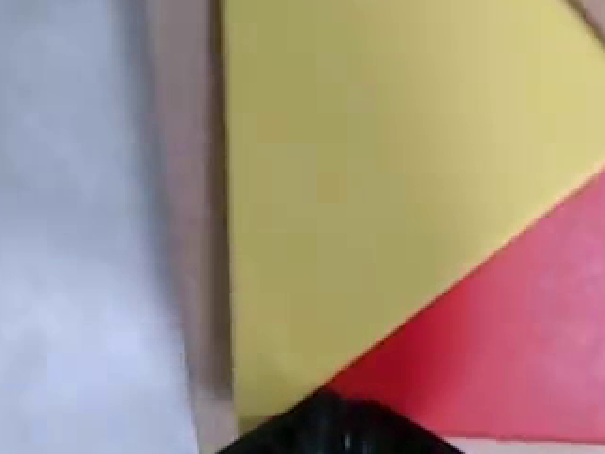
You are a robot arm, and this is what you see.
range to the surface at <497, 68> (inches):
4.0
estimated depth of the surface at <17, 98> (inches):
4.6
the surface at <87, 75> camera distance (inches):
4.5
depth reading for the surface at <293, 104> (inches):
4.2
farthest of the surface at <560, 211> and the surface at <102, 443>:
surface at <102, 443>
